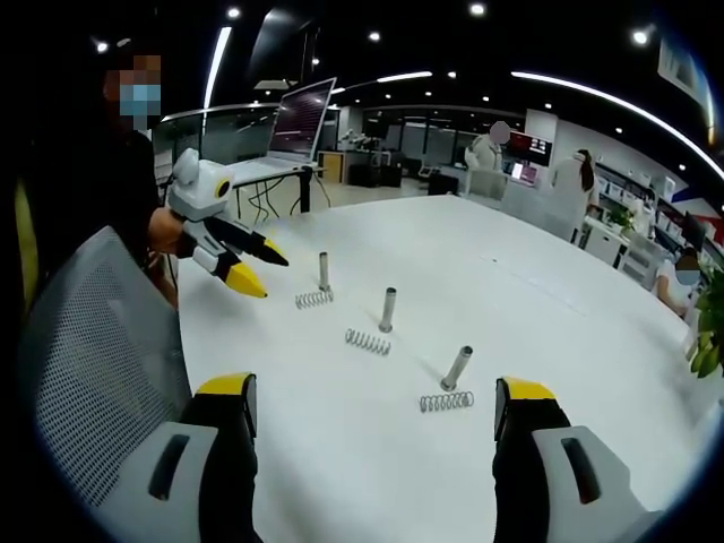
The range offset of the point at (518, 166) beyond the point at (397, 473) is 248 centimeters.
The point at (208, 112) has a depth from the camera of 370 centimeters.
Of the point at (174, 328) and the point at (270, 442), nearest the camera position is the point at (270, 442).
